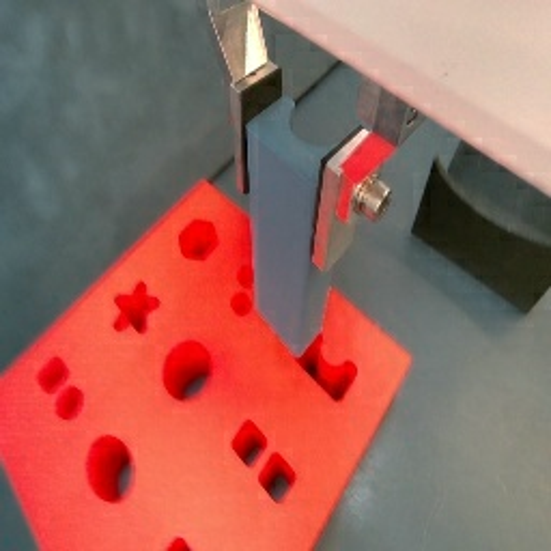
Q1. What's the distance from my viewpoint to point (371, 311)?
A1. 32.2 cm

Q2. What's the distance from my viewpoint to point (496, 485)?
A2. 25.1 cm

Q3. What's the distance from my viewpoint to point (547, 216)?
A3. 33.7 cm

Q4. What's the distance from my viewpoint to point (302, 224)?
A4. 13.0 cm

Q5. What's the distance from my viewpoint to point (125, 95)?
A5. 35.4 cm

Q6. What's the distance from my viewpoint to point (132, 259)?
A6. 30.2 cm

